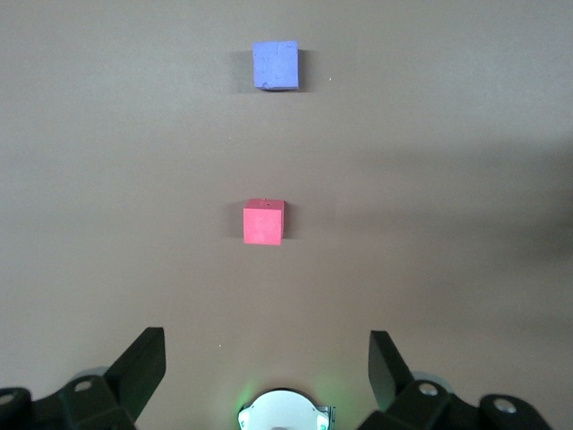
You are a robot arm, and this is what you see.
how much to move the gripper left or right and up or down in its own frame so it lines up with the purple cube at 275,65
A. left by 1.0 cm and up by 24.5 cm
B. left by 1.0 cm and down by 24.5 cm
A
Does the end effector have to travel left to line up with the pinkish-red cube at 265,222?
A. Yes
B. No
A
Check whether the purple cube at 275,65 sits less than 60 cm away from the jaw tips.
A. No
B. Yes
B
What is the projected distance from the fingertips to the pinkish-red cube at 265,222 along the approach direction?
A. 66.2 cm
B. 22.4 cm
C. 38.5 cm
C
